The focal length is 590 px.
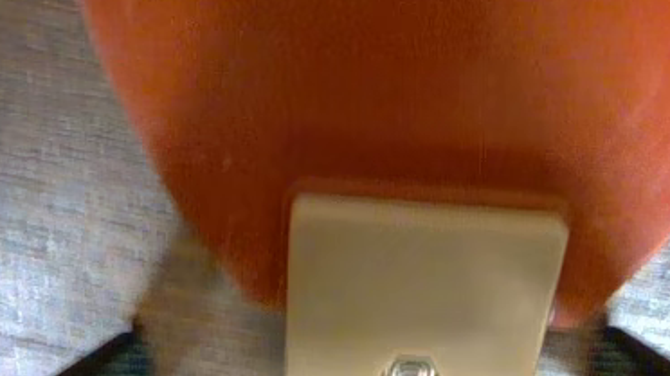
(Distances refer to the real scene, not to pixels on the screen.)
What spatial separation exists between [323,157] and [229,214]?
0.015m

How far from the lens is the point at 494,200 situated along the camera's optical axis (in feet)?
0.239

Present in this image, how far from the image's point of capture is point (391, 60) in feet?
0.227

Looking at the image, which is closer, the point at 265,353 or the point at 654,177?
the point at 654,177

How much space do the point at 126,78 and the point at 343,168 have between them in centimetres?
2.9

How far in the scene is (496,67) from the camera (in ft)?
0.225

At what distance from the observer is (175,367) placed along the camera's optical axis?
10.4 cm

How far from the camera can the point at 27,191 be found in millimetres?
92

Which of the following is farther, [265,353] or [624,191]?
[265,353]

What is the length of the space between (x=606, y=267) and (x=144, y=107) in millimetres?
64

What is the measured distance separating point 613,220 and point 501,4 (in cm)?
3.2

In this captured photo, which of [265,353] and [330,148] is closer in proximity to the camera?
[330,148]

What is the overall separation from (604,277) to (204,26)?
61 mm

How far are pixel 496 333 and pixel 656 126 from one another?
33 mm

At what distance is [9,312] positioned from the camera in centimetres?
10.0

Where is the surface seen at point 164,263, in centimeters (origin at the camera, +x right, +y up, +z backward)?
(-2.7, -1.2, -9.5)

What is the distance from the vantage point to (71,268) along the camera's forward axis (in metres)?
0.097

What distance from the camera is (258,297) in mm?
83

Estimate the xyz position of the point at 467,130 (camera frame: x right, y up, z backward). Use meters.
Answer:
(0.016, 0.007, -0.071)

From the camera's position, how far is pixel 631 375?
8.0cm

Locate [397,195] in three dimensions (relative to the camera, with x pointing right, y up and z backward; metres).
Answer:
(0.008, -0.001, -0.073)
